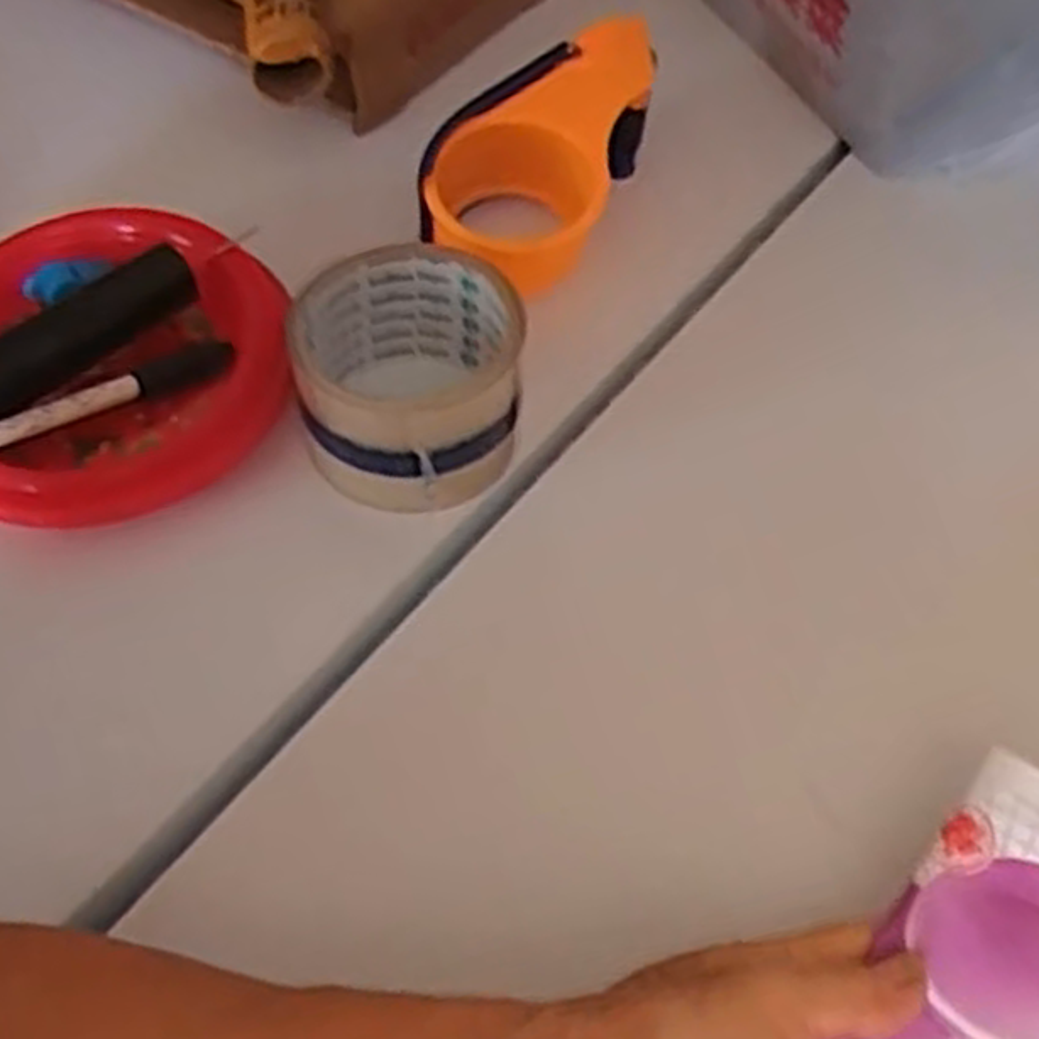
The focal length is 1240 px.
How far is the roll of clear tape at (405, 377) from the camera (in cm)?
49.3
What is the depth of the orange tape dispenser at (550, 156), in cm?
56.2
